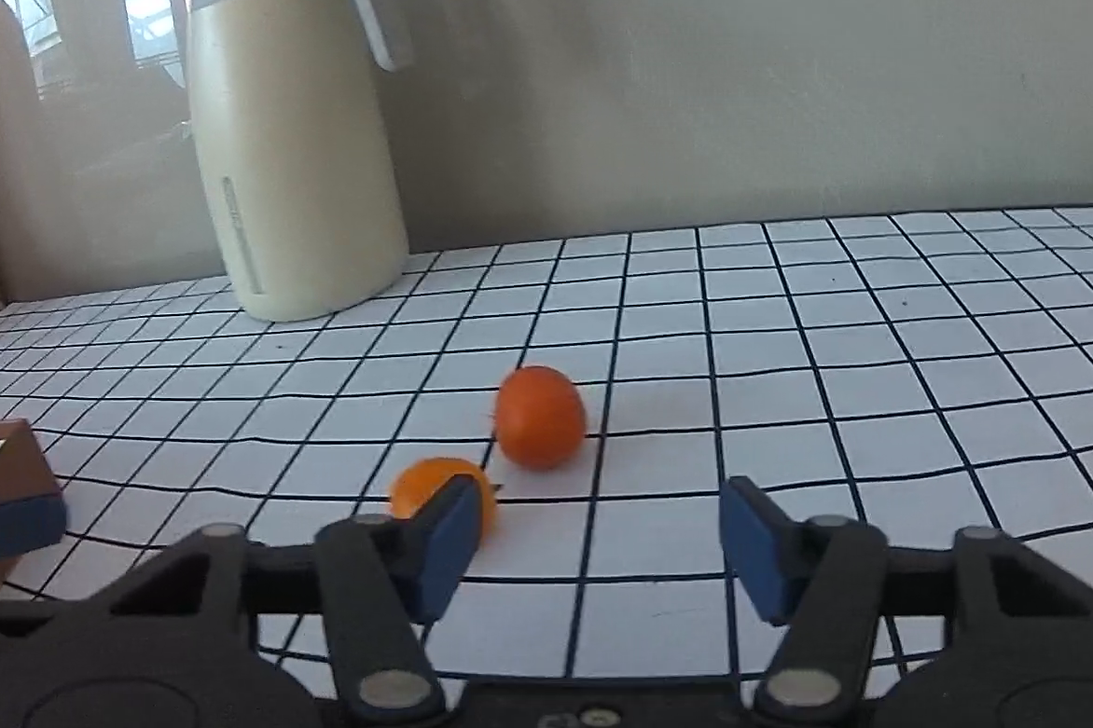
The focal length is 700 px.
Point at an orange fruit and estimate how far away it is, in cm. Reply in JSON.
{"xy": [537, 410], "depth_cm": 25.4}
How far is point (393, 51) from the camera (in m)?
0.37
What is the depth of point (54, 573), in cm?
22.3
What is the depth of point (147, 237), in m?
0.57
